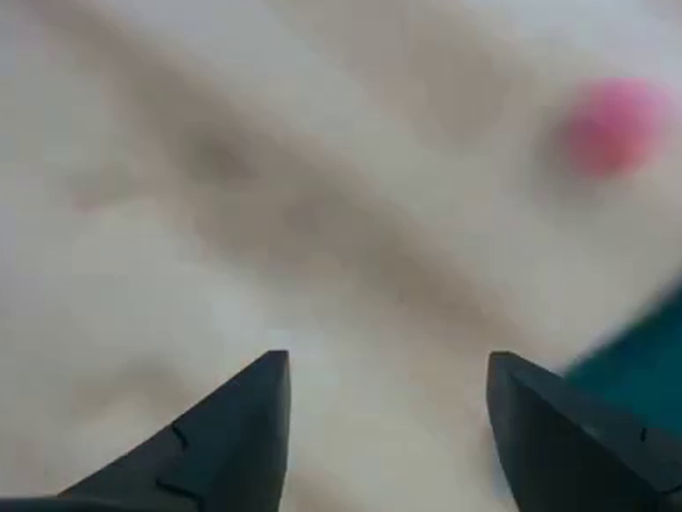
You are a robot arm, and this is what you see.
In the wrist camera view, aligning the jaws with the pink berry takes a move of 8.3 centimeters right and 3.6 centimeters up.
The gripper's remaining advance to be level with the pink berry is 11.3 centimeters.
